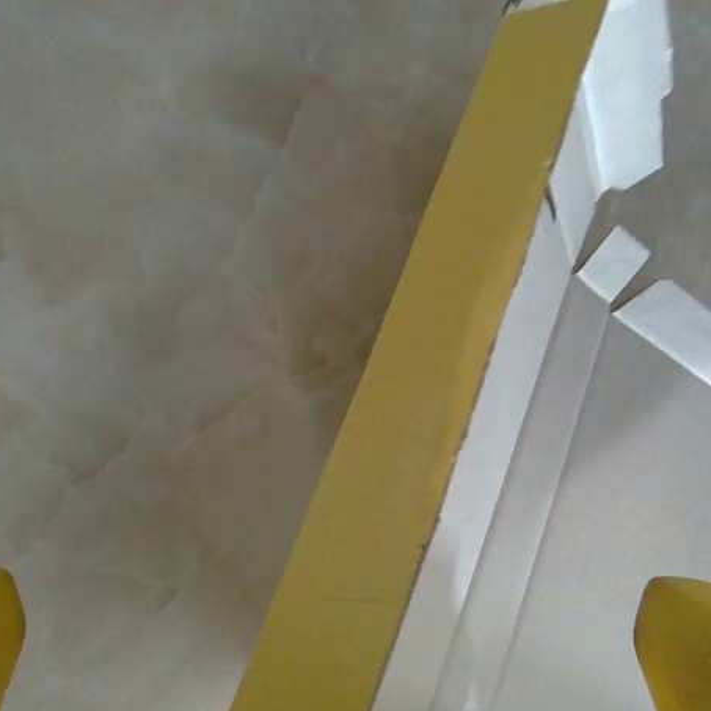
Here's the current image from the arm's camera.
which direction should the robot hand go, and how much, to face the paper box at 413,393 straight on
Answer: 1.8 cm to the right / 1.3 cm up
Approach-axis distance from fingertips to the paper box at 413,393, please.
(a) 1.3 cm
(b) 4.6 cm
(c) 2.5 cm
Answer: b
